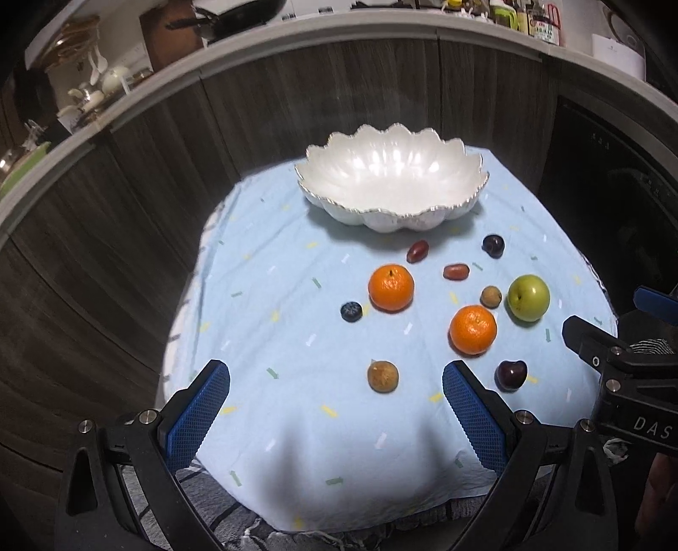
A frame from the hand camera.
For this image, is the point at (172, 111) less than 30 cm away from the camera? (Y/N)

N

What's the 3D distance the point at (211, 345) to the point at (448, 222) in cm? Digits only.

34.4

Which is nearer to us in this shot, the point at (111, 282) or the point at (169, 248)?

point at (111, 282)

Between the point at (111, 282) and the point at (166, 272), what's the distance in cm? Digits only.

28.0

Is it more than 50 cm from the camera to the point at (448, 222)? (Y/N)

N

